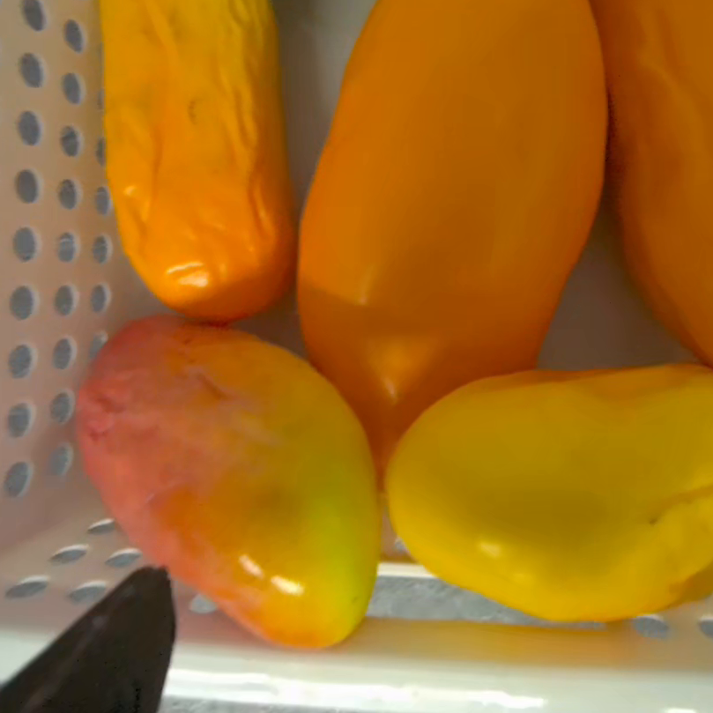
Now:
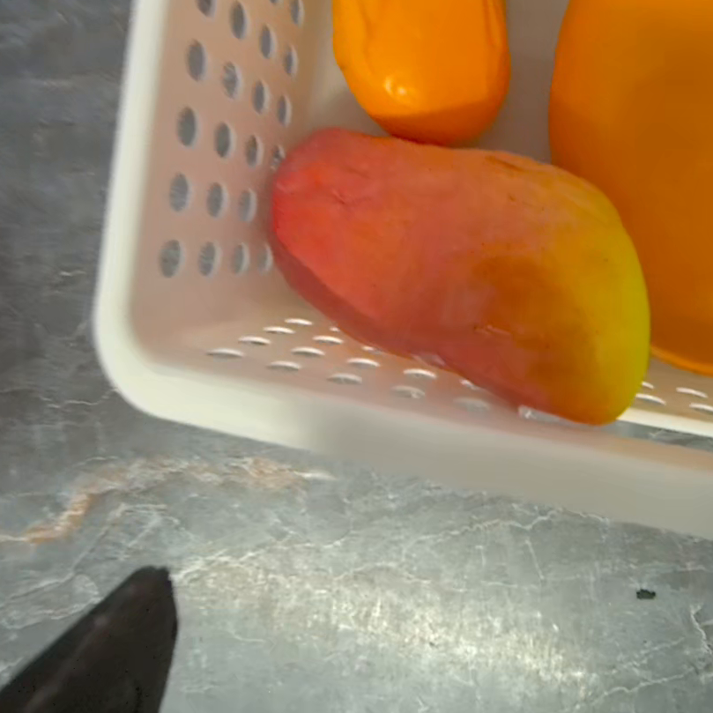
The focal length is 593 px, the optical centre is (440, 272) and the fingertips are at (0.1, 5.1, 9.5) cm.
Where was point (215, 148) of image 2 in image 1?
[10, 372]
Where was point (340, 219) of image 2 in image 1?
[99, 446]
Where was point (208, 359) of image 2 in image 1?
[5, 602]
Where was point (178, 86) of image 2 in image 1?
out of view
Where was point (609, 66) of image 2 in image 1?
[344, 263]
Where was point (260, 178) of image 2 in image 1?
[76, 374]
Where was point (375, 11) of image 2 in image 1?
[146, 215]
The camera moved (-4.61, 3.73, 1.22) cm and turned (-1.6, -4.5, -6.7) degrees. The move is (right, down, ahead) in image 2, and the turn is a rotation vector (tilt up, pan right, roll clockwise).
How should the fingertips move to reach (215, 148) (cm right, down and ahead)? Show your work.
Same point in image 1: (10, 372)
Lens distortion: small, but non-square pixels can throw off triangulation
Estimated depth ≈ 16.0 cm
Right of the camera ≈ -6.1 cm
Down from the camera ≈ -3.1 cm
Offset = (right, down, depth) - fingertips = (-6.1, -3.1, 16.0) - (0.1, 5.1, 9.5) = (-6.2, -8.2, 6.5) cm
Would the fingertips close on that exact spot? no
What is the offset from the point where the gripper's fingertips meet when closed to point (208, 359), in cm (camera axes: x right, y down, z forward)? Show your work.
Same point in image 1: (5, 602)
Lens distortion: small
With the camera's turn undone = (5, 602) rotated by (1.6, 4.5, 6.7) degrees = (46, 517)
Parallax in x = 46 - 208 = -162 px
Pixels from centre = 46 - 440 = -394 px
Depth = (focal length · move right - pixels from centre · move ahead) / parallax = (593 · (-4.61) - (-394) · 1.22) / (-162) = (-2733.73 - (-480.68)) / (-162) = -2253.05 / (-162) = 13.9 cm
Right of the camera ≈ -5.5 cm
Down from the camera ≈ 1.9 cm
Offset = (right, down, depth) - fingertips = (-5.5, 1.9, 13.9) - (0.1, 5.1, 9.5) = (-5.6, -3.2, 4.4) cm
Would the fingertips close on that exact spot? no
